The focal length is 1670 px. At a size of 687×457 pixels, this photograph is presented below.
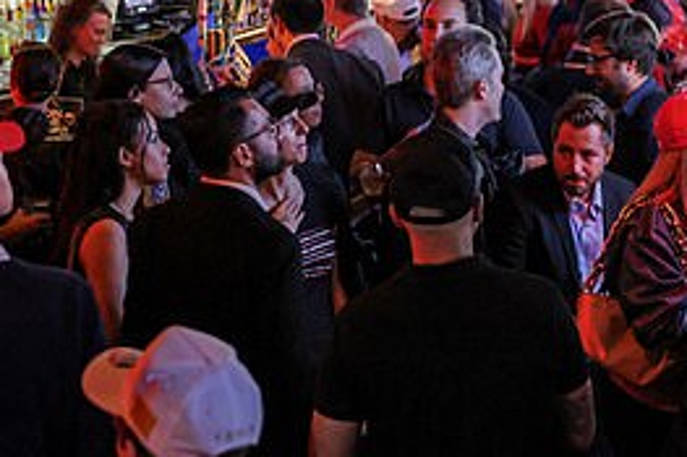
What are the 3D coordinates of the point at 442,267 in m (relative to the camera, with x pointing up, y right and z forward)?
(-0.07, 0.18, 3.11)

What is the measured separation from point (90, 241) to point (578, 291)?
1.27 meters

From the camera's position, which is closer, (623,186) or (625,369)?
(625,369)

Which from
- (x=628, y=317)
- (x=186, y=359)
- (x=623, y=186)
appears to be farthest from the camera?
(x=623, y=186)

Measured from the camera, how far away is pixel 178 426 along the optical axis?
89.5 inches

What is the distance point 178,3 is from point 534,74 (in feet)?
16.3

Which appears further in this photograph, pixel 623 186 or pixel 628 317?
pixel 623 186

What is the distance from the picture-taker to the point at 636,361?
12.7 ft

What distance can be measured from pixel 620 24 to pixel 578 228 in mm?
1188

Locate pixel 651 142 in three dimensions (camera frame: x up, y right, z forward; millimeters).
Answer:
(280, 1004, 5396)

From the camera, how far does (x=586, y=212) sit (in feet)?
14.6

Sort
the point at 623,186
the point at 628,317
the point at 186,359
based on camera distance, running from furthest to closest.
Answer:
1. the point at 623,186
2. the point at 628,317
3. the point at 186,359

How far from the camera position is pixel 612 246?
3854 mm

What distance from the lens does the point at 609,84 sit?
5.49 m

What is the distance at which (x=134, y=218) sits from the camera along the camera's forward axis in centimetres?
421

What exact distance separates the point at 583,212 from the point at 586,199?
0.12 ft

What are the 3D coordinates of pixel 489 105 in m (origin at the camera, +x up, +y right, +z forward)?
(0.37, 0.44, 4.97)

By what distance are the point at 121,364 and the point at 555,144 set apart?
2139 mm

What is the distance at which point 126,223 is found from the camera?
417cm

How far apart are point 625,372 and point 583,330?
140mm

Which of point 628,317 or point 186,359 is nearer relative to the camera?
point 186,359

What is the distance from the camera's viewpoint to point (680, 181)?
12.8 feet

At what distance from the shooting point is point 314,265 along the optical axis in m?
4.73
